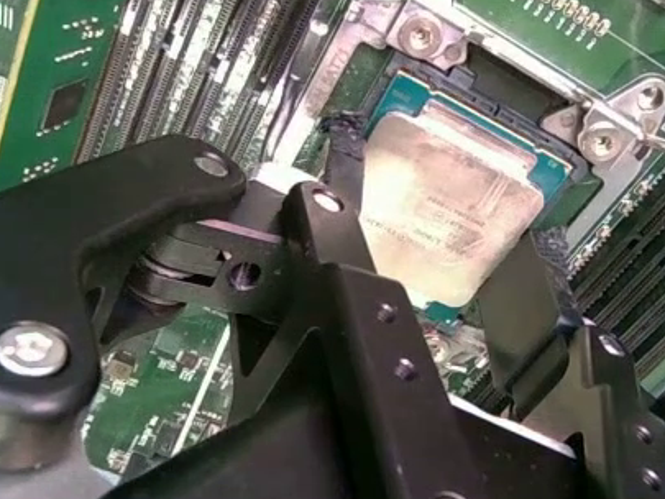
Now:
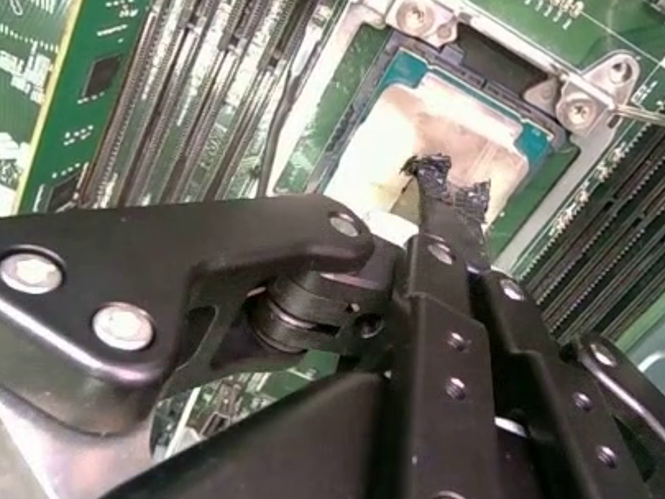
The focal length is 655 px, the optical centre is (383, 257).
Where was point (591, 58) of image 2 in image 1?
[618, 82]
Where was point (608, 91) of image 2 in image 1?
[636, 118]
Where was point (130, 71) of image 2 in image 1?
[99, 95]
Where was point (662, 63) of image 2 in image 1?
out of view
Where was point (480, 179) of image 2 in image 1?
[488, 215]
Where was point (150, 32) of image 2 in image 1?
[121, 51]
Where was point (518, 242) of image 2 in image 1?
hidden
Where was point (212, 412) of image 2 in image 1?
hidden
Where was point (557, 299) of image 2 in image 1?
hidden
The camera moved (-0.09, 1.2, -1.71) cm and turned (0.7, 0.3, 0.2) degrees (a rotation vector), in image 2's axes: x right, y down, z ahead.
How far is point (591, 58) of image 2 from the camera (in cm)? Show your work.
In image 1: (618, 82)
Lens distortion: small
With the camera's turn undone = (618, 82) rotated by (-0.7, -0.3, -0.2) degrees = (613, 90)
Disparity in y = 90 - 58 = 32 px
Pixels from centre = 90 - 257 = -167 px
Depth = (focal length * move down - pixels from centre * move ahead) / disparity = (655 * 1.2 - (-167) * (-1.71)) / 32 = (786 - 285.57) / 32 = 500.43 / 32 = 15.6 cm
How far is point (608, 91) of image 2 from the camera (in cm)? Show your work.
In image 1: (636, 118)
Lens distortion: small
With the camera's turn undone = (636, 118) rotated by (-0.7, -0.3, -0.2) degrees = (631, 126)
Disparity in y = 126 - 91 = 35 px
Pixels from centre = 126 - 257 = -131 px
Depth = (focal length * move down - pixels from centre * move ahead) / disparity = (655 * 1.2 - (-131) * (-1.71)) / 35 = (786 - 224.01) / 35 = 561.99 / 35 = 16.1 cm
